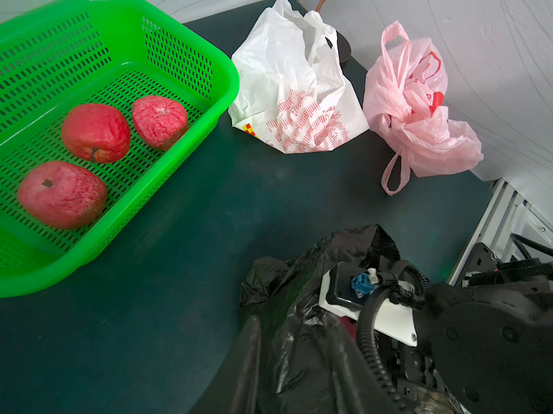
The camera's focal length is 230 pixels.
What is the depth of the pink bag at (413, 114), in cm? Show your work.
Physical size ≈ 24.4 cm
Edge pixels: (385, 29), (434, 174)
Size in the image = √((434 - 385)² + (174 - 29)²) = 153 px
Distance from the camera = focal length · physical size / size in the image = 230 · 24.4 / 153 = 36.7 cm
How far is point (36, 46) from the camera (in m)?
0.30
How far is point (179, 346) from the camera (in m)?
0.29
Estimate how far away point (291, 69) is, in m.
0.41
